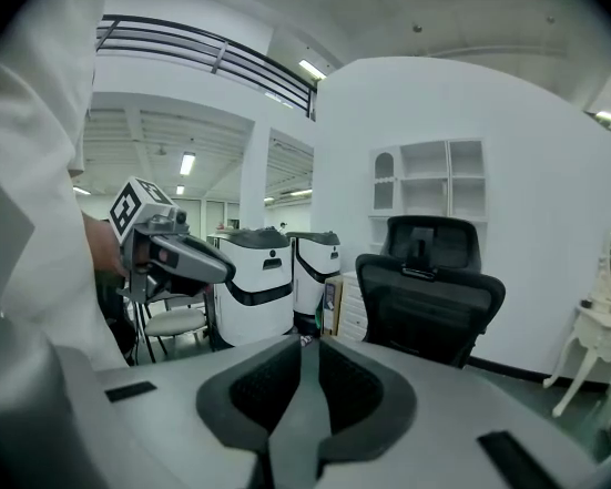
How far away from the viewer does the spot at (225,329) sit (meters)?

That's 1.040 meters.

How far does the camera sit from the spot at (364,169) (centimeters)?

The depth is 167.4 centimeters.

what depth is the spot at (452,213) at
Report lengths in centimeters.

Approximately 100.3 centimeters.

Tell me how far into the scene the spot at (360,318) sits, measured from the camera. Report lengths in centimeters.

I'd estimate 117.5 centimeters.

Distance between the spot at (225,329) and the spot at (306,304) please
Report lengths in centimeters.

77.1 centimeters or so.

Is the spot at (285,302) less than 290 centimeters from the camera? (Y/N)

Y.

